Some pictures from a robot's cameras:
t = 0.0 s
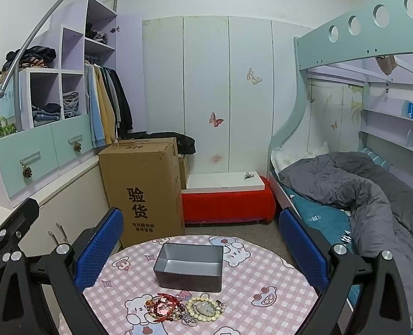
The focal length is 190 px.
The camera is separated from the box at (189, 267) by 43.6 cm.
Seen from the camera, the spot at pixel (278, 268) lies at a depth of 41.2 cm.
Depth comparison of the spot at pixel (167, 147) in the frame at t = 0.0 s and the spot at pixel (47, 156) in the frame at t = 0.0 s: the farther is the spot at pixel (167, 147) in the frame at t = 0.0 s.
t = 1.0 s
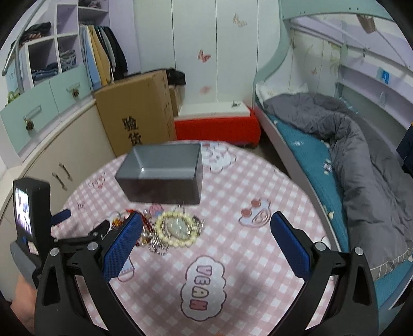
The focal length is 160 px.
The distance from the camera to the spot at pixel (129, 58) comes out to 108.3 cm.
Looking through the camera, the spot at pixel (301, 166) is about 75.1 cm away.
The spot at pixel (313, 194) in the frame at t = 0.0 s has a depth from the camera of 116.0 cm.
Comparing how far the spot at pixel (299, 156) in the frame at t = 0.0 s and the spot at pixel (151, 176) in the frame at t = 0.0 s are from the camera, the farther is the spot at pixel (299, 156) in the frame at t = 0.0 s.
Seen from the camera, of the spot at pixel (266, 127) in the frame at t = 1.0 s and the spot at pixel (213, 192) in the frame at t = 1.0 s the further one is the spot at pixel (266, 127) in the frame at t = 1.0 s.
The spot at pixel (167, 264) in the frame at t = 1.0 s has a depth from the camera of 19.4 cm.
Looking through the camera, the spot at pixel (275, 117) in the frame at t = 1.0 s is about 112.7 cm away.
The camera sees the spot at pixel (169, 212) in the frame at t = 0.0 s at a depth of 116.2 cm.
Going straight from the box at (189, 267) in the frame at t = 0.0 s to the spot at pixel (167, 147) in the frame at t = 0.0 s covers 75.9 cm.
